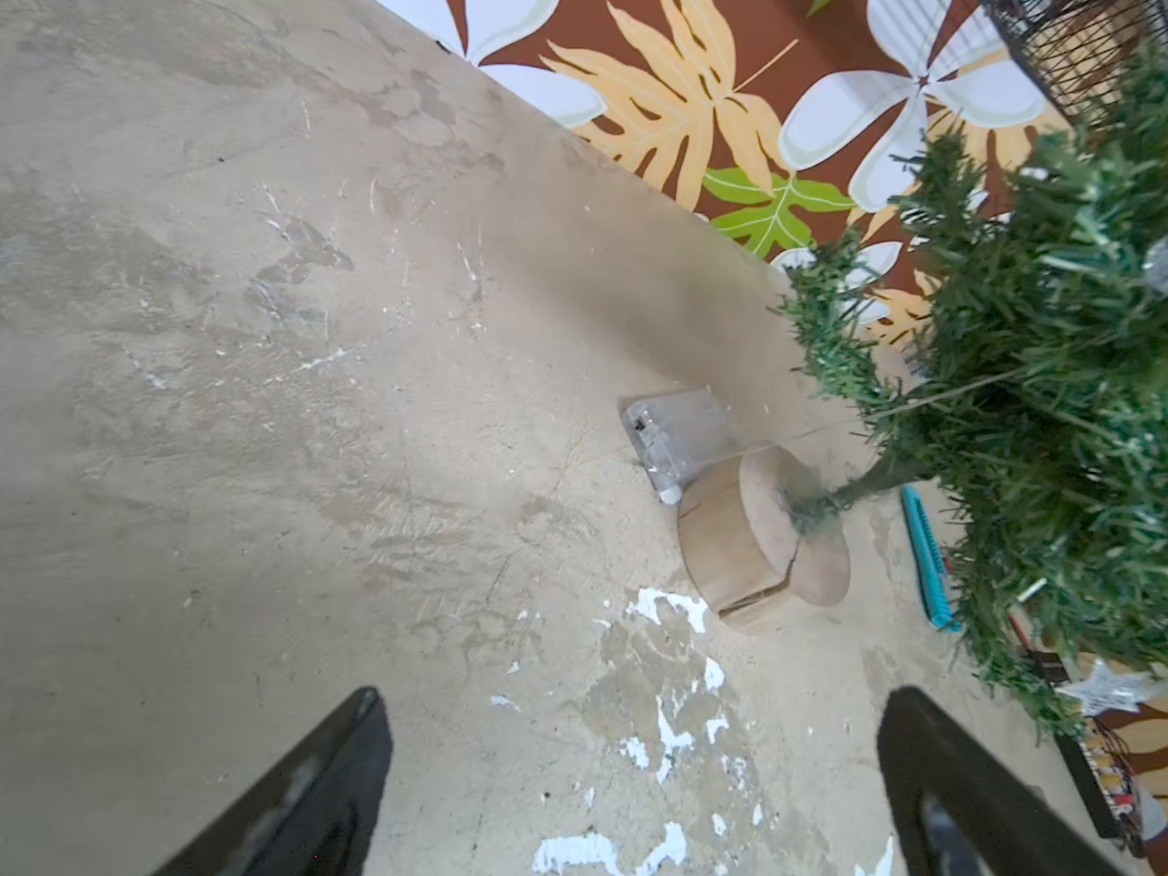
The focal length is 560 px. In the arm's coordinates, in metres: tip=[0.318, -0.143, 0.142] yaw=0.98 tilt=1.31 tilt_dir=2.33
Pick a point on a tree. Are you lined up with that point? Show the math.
Tree: pixel (1114, 414)
Going straight down, the gripper lands at: (369, 833)
Gap right in the image ~ 0.124 m
Gap up in the image ~ 0.084 m
Image right, in the arm's axes = (cos(yaw), sin(yaw)) = (cos(0.98), sin(0.98)) = (0.557, 0.830)
Image up, in the arm's axes = (-sin(yaw), cos(yaw)) = (-0.830, 0.557)
Move = gap right * image right + gap up * image up = 0.124 * (0.557, 0.830) + 0.084 * (-0.830, 0.557) = (-0.001, 0.150) m
Goal = tip + move = (0.318, -0.143) + (-0.001, 0.150) = (0.317, 0.007) m
Length of the move = sqrt((-0.001)**2 + 0.150**2) = 0.150 m
Lined up (within 0.02 m)? 0.150 >= 0.02, so no
